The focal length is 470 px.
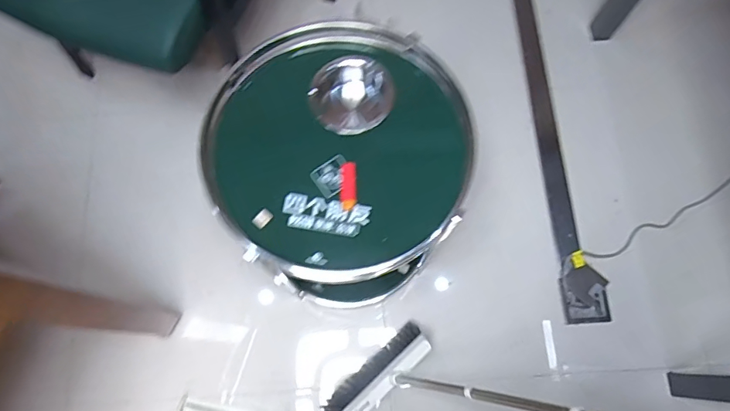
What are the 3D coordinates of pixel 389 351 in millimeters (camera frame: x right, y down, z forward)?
(60, 365, 1158)

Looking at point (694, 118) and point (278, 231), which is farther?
point (694, 118)

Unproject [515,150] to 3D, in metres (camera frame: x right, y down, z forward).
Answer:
(0.452, -0.165, 1.430)

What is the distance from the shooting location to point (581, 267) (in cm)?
132.3

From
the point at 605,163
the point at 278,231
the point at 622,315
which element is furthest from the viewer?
the point at 605,163

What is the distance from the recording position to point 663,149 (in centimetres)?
144.3

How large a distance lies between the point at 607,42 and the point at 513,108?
1.328 ft

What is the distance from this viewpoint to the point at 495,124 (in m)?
1.464

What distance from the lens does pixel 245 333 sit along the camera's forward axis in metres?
1.854

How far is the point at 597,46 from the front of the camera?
156.1cm

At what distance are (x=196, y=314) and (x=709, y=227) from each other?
174.7 cm

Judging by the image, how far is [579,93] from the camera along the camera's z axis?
1.502 m

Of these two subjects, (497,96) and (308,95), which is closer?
(308,95)

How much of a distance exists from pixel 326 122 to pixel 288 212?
19.5 centimetres

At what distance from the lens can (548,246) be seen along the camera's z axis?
1345 millimetres

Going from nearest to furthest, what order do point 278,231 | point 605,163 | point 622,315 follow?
point 278,231
point 622,315
point 605,163

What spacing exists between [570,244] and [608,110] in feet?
1.518

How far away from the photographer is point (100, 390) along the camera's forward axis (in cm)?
129.3

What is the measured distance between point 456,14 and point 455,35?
0.069 m

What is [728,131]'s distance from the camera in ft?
4.750

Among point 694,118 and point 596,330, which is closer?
point 596,330

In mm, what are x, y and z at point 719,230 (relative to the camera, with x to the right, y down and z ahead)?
(1082, 78, 1447)

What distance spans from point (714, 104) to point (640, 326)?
2.409 ft
